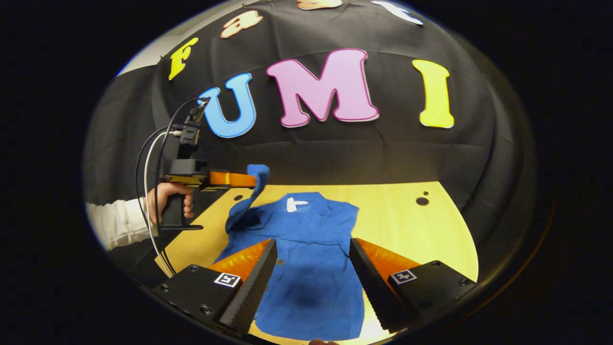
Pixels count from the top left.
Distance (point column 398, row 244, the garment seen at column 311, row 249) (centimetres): 23.6
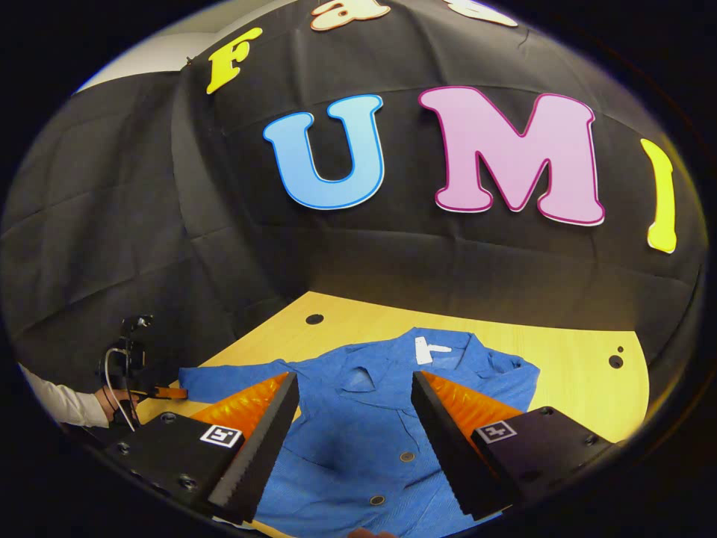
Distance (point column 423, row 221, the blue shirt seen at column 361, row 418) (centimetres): 45.8
